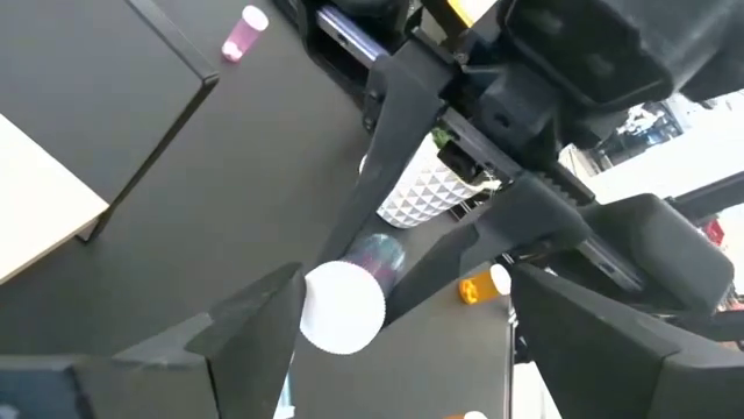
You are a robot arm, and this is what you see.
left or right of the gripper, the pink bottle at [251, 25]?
Left

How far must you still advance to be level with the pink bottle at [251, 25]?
Around 0.351 m

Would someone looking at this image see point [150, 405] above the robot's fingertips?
No

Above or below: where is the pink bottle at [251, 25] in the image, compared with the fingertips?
Above

